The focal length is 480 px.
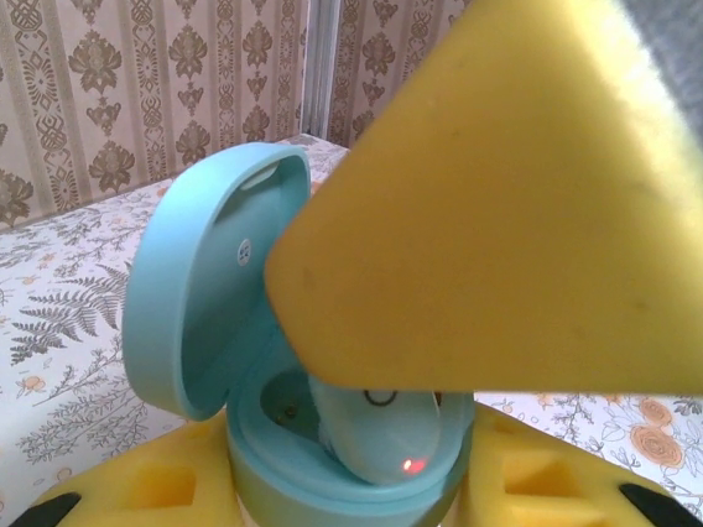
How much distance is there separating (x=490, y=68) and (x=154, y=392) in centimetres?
6.1

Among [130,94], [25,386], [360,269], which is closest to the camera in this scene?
[360,269]

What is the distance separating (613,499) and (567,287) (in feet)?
0.158

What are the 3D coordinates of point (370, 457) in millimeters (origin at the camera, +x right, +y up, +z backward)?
(2, -25, -63)

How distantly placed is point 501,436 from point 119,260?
516mm

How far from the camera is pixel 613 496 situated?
0.212 ft

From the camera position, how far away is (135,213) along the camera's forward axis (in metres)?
0.598

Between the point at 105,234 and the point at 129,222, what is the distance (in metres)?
0.037

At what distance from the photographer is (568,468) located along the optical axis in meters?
0.072

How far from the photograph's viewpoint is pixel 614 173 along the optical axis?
0.097ft

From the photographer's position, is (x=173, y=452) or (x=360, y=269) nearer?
(x=360, y=269)

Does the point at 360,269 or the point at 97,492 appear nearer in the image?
the point at 360,269

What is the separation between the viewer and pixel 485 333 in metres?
0.036

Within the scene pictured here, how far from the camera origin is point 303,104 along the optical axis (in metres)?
0.935

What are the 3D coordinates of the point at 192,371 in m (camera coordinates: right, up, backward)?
(-0.025, -0.017, -0.076)

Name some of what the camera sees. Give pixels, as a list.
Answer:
- lid [186, 282]

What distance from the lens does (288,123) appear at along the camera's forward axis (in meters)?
0.927

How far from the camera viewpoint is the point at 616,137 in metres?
0.030
